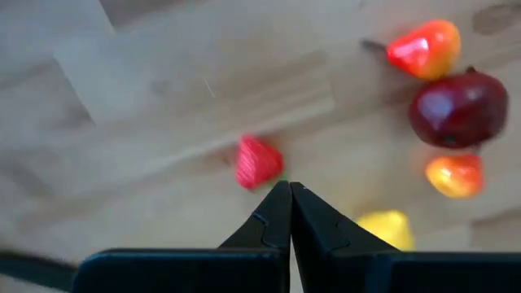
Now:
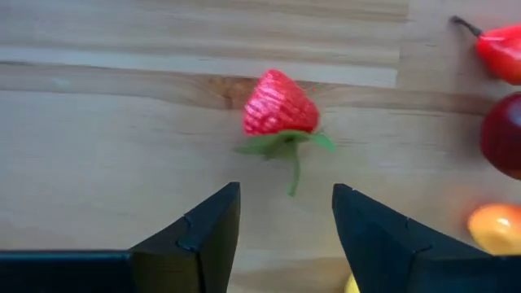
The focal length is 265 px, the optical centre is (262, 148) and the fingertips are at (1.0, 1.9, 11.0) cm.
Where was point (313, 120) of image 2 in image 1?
[279, 164]
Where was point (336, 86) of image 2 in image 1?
[292, 126]
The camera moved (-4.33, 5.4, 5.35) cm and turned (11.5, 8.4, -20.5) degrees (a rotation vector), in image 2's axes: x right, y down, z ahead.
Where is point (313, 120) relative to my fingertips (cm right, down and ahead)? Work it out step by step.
Same point in image 1: (279, 164)
Lens distortion: small
With the camera's turn undone = (279, 164) rotated by (-11.5, -8.4, 20.5) degrees = (224, 216)
Parallax in y = 216 - 120 = 96 px
Pixels from centre = 216 - 148 = 68 px
Depth = (focal length × move down - pixels from centre × move ahead) / parallax = (265 × 5.4 - 68 × 5.35) / 96 = (1431 - 363.8) / 96 = 1067.2 / 96 = 11.1 cm
Right of the camera = (x - centre x) × depth / focal length = (313 - 262) × 11.1 / 265 = 2.1 cm
Down from the camera = (y - centre y) × depth / focal length = (120 - 148) × 11.1 / 265 = -1.2 cm
Offset = (right, down, depth) - fingertips = (2.1, -1.2, 11.1) - (1.0, 1.9, 11.0) = (1.1, -3.1, 0.1) cm
If I closed now, would that point be between the fingertips? no
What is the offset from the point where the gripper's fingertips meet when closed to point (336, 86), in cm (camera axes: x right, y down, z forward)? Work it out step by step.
Same point in image 1: (292, 126)
Lens distortion: small
With the camera's turn undone = (292, 126) rotated by (-11.5, -8.4, 20.5) degrees = (250, 183)
Parallax in y = 183 - 86 = 97 px
Pixels from centre = 183 - 148 = 35 px
Depth = (focal length × move down - pixels from centre × move ahead) / parallax = (265 × 5.4 - 35 × 5.35) / 97 = (1431 - 187.25) / 97 = 1243.75 / 97 = 12.8 cm
Right of the camera = (x - centre x) × depth / focal length = (336 - 262) × 12.8 / 265 = 3.6 cm
Down from the camera = (y - centre y) × depth / focal length = (86 - 148) × 12.8 / 265 = -3.0 cm
Offset = (right, down, depth) - fingertips = (3.6, -3.0, 12.8) - (1.0, 1.9, 11.0) = (2.6, -4.9, 1.8) cm
If I closed now, would that point be between the fingertips? no
